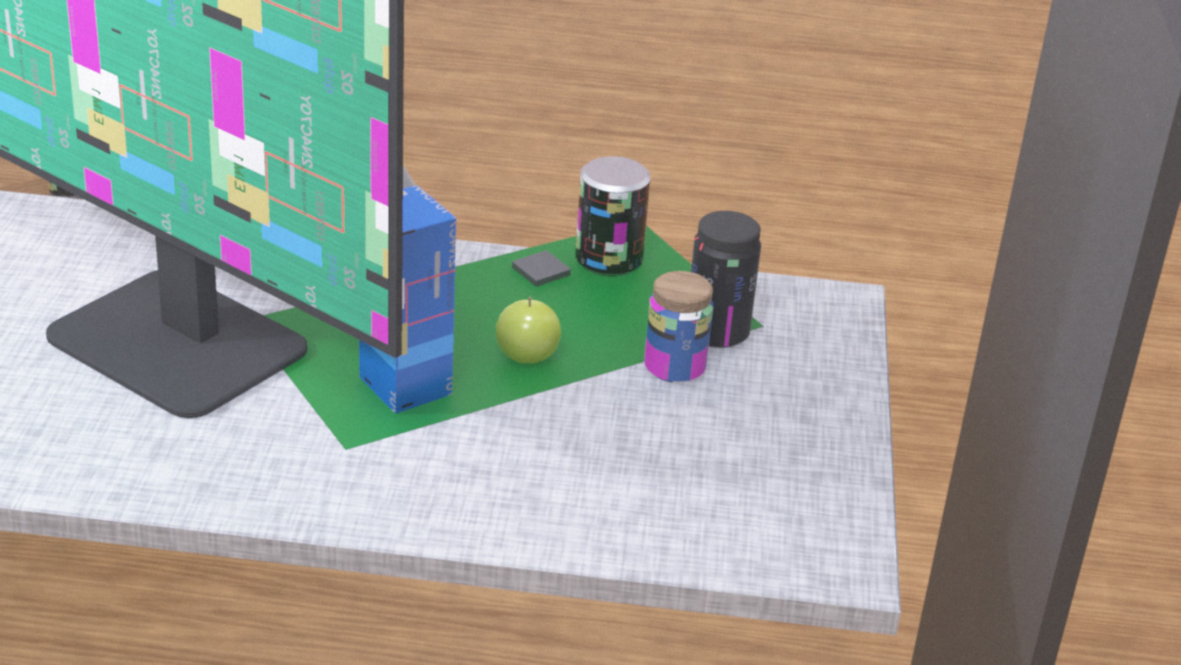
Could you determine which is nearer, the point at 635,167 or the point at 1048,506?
the point at 1048,506

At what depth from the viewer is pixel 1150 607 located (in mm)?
2963

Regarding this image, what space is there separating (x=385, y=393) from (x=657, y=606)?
1.158 ft

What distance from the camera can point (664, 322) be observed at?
1.801 metres

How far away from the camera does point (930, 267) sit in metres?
3.797

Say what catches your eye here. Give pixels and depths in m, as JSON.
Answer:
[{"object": "jar", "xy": [679, 327], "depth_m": 1.797}, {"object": "monitor", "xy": [218, 174], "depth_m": 1.680}]

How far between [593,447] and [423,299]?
0.211 m

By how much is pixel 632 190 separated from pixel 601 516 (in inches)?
16.55

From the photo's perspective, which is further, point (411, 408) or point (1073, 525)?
point (411, 408)

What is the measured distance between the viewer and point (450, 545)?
161.6 centimetres

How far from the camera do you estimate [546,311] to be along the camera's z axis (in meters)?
1.831

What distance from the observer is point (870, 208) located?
3.990 meters

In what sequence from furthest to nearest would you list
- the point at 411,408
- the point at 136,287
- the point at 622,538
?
1. the point at 136,287
2. the point at 411,408
3. the point at 622,538

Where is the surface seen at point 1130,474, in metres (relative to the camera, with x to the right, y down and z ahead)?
(0.943, 0.248, 3.253)

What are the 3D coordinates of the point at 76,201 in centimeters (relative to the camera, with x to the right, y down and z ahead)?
(-56.9, -14.5, 206.3)

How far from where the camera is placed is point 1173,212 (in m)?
1.338

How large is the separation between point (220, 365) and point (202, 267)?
96 millimetres

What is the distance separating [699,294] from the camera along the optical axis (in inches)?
70.68
